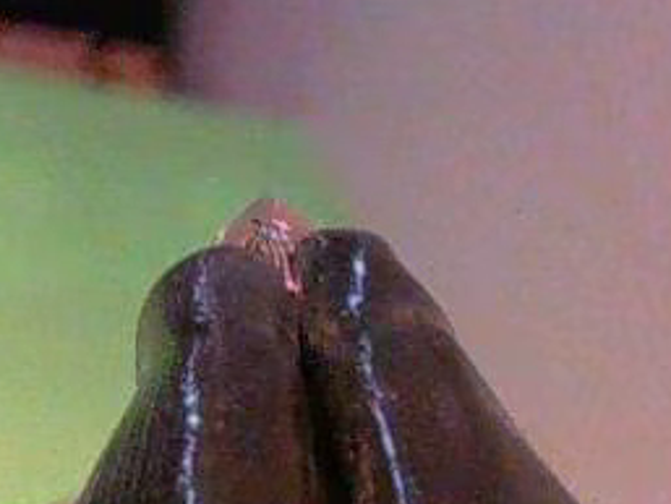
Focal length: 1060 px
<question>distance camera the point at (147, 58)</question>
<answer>The point at (147, 58) sits about 913 mm away.</answer>
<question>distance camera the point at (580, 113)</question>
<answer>The point at (580, 113) sits about 409 mm away.</answer>
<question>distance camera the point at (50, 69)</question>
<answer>The point at (50, 69) sits about 827 mm away.</answer>
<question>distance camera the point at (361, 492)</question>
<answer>The point at (361, 492) sits about 66 mm away.</answer>
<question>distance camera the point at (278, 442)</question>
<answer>The point at (278, 442) sits about 68 mm away.</answer>
